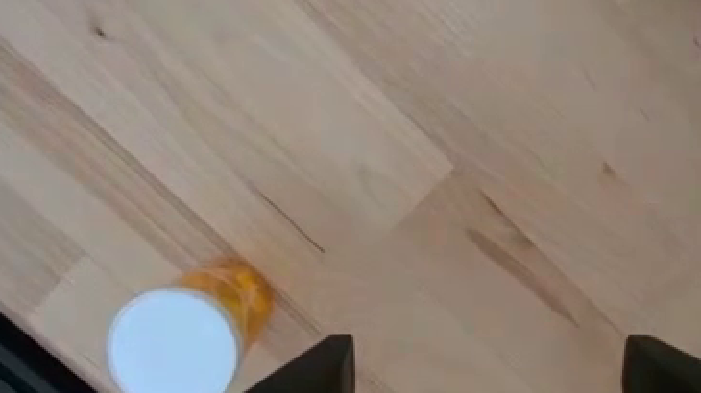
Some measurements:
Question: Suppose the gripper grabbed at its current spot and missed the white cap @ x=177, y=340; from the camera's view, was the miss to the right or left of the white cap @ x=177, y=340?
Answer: Right

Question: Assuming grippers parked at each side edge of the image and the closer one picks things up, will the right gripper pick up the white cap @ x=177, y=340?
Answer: No

